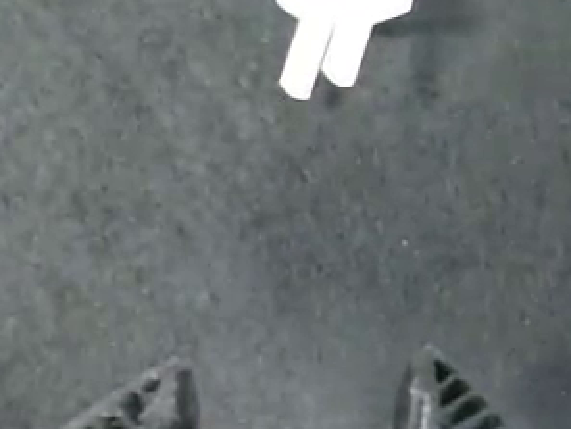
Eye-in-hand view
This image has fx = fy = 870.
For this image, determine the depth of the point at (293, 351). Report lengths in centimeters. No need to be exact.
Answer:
15 centimeters
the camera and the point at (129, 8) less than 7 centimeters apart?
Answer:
no
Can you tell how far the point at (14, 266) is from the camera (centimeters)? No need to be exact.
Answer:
16 centimeters
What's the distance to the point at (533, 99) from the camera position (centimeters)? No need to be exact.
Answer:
15 centimeters
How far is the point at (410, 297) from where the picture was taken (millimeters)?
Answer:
148 millimeters
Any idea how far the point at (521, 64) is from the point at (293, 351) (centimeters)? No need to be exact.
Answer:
6 centimeters
